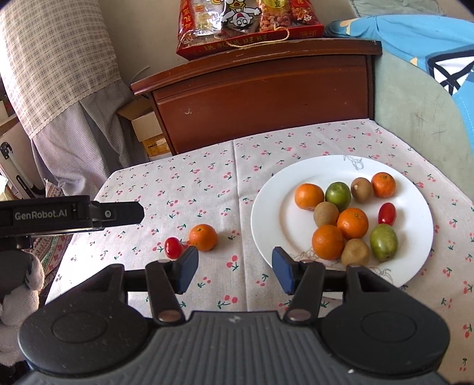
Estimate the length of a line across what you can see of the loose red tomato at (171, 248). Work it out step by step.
Physical size ≈ 2.2 cm
Edge pixels: (166, 255), (179, 240)
Size in the image = √((179 - 166)² + (255 - 240)²) = 20 px
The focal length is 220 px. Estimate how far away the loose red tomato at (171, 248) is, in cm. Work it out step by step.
Depth = focal length × physical size / size in the image = 220 × 2.2 / 20 = 24.2 cm
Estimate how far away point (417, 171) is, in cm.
23.3
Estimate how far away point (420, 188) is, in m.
0.210
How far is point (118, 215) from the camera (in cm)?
14.6
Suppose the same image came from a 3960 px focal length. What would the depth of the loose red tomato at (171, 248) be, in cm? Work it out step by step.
Depth = focal length × physical size / size in the image = 3960 × 2.2 / 20 = 435.6 cm
